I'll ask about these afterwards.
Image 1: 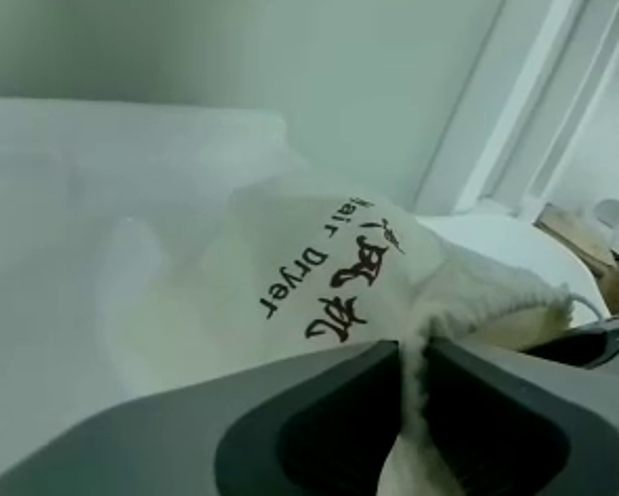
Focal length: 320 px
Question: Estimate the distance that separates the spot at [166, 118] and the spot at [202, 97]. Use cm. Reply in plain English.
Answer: That's roughly 17.0 cm.

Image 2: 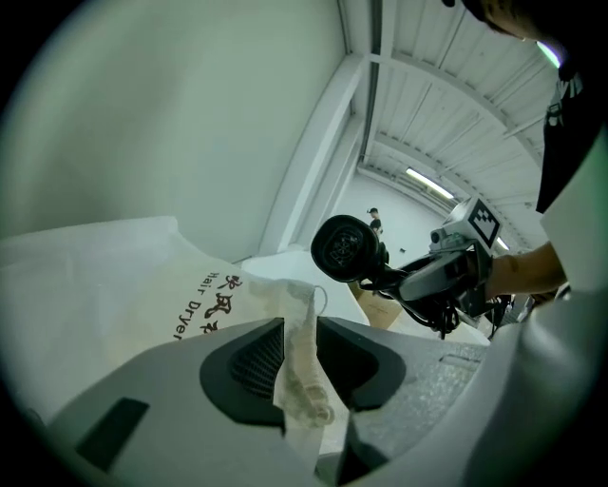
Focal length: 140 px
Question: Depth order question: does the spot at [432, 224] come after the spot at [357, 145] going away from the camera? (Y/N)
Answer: Y.

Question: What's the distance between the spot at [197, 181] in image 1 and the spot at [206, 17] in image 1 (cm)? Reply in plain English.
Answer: I get 26.2 cm.

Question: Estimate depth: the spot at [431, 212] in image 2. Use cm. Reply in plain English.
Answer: Looks like 336.8 cm.

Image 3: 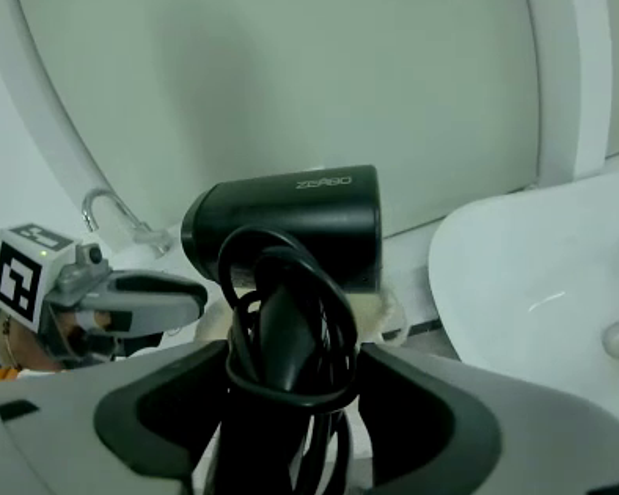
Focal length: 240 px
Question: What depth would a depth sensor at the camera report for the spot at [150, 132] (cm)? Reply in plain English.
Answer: I'd say 59.5 cm.

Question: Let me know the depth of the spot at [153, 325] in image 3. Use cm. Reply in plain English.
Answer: The depth is 17.5 cm.

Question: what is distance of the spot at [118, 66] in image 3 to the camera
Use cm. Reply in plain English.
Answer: It's about 45.7 cm away.

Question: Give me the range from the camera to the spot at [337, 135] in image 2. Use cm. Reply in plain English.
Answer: Roughly 163.9 cm.

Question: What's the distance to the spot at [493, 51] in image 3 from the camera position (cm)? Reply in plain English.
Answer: 45.9 cm from the camera.

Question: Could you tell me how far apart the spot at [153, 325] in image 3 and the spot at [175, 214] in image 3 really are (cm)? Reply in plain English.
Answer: Around 72.6 cm, point to point.

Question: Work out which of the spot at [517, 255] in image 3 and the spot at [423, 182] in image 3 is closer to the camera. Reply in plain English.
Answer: Going with the spot at [517, 255] in image 3.

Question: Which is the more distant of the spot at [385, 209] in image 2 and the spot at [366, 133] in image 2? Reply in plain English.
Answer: The spot at [385, 209] in image 2 is further.

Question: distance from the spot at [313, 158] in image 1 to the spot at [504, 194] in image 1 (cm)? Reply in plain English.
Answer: It comes to 164.1 cm.

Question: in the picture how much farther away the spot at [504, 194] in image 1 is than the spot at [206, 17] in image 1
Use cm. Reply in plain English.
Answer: 137.3 cm behind.

